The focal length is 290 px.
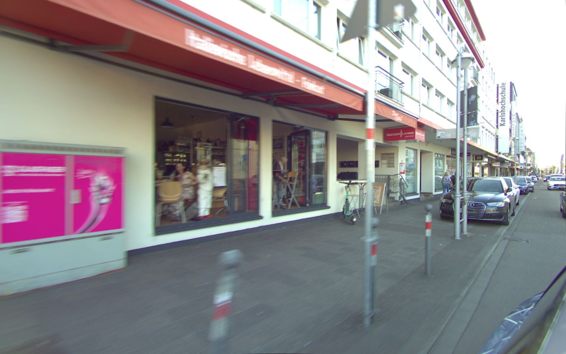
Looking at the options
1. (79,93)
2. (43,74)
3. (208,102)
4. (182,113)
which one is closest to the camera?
(43,74)

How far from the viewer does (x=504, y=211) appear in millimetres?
8534

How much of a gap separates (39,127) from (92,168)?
2.96 ft

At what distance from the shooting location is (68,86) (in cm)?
422

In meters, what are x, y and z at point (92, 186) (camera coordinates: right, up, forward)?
(-2.56, -0.17, 4.01)

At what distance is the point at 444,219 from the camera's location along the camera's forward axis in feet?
31.0

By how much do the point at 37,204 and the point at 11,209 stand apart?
0.79 feet

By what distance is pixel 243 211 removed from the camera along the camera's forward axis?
278 inches

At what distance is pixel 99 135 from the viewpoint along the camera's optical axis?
14.8 ft

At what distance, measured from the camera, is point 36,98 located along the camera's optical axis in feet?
13.0

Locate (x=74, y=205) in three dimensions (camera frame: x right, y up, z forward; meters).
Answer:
(-2.70, -0.41, 3.85)

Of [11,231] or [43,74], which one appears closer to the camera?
[11,231]

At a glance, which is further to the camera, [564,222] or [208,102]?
[564,222]

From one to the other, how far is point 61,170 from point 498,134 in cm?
5097

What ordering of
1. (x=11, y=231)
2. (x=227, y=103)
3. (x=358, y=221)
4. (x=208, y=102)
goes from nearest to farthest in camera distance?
(x=11, y=231)
(x=208, y=102)
(x=227, y=103)
(x=358, y=221)

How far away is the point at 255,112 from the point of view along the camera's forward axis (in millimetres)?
6894

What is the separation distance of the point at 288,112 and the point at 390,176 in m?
8.09

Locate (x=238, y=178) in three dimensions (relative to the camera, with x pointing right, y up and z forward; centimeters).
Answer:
(-104, -12, 741)

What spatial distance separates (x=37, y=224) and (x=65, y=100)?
173 centimetres

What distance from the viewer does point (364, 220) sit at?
9.02 metres

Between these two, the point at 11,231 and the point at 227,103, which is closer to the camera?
the point at 11,231

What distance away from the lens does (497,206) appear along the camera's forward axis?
8488 millimetres

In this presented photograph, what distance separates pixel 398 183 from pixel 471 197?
6.40m
